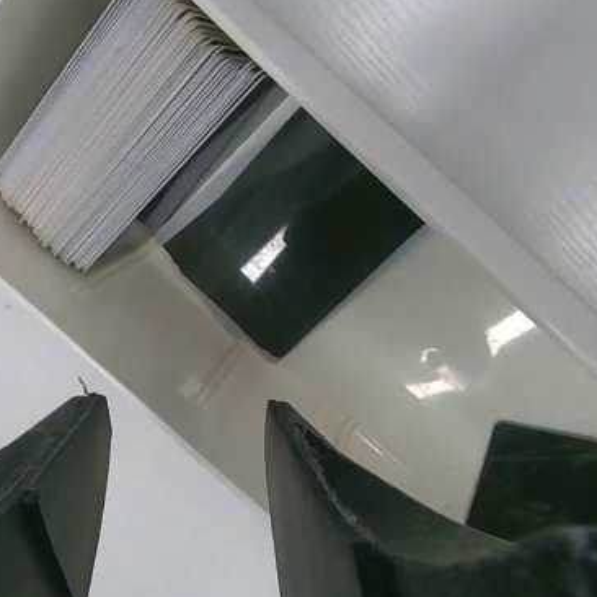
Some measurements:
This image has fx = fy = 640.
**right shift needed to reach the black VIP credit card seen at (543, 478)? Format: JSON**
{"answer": true}

